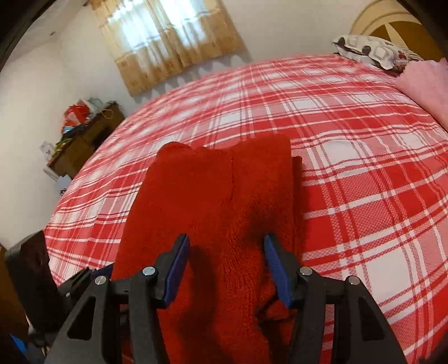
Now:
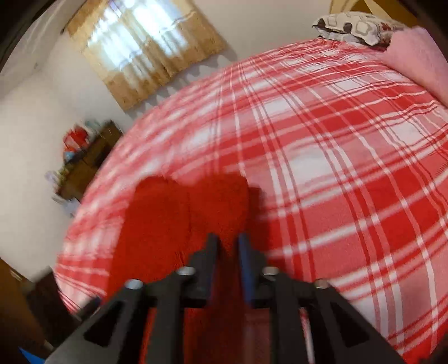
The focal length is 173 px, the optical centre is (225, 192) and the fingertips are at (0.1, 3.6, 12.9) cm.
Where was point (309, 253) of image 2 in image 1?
[348, 211]
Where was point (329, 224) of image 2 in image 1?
[361, 191]
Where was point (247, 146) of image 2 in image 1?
[282, 130]
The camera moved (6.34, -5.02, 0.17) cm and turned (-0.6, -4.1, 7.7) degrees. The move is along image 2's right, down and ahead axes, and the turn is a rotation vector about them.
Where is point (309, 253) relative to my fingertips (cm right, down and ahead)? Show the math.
Match in image 1: (348, 211)
Lens distortion: too large to triangulate
Depth by eye ≈ 12.6 cm
Right of the camera ≈ 7.0 cm
Down from the camera ≈ 5.1 cm
From the fingertips = (right, down, depth) − fingertips = (7.0, 5.1, 12.6) − (0.1, 3.6, 12.9) = (6.9, 1.5, -0.3) cm
If I closed now, would that point be between the fingertips? no
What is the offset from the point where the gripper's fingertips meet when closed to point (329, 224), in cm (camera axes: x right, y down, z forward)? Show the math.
Match in image 1: (361, 191)
Lens distortion: too large to triangulate
Depth by eye ≈ 13.0 cm
Right of the camera ≈ 9.1 cm
Down from the camera ≈ 2.7 cm
From the fingertips = (right, down, depth) − fingertips = (9.1, 2.7, 13.0) − (0.1, 3.6, 12.9) = (9.0, -0.9, 0.1) cm
If I closed now, would that point be between the fingertips? no
